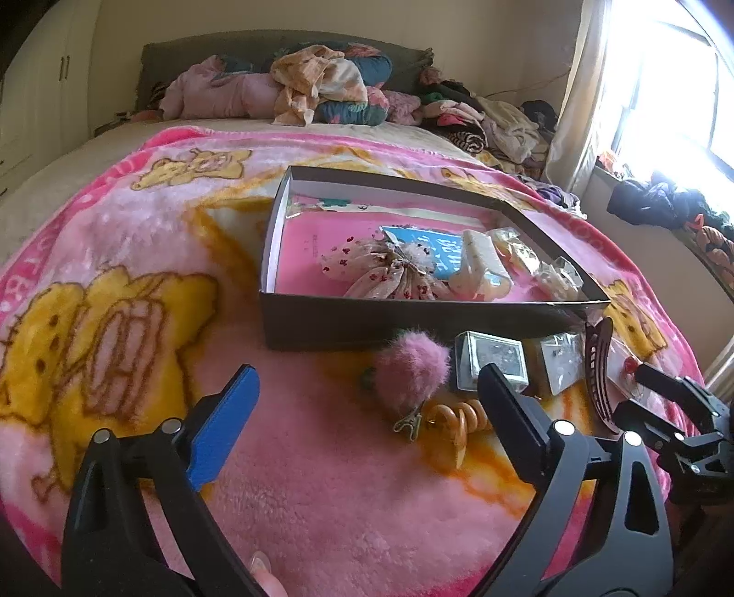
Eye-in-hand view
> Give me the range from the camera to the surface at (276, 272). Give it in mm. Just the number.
193
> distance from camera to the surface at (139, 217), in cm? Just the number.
22.5
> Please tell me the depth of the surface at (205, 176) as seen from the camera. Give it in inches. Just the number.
13.2
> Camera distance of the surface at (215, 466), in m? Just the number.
0.062
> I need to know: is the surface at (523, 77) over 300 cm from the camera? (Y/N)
N
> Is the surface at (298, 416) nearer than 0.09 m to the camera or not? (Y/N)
N
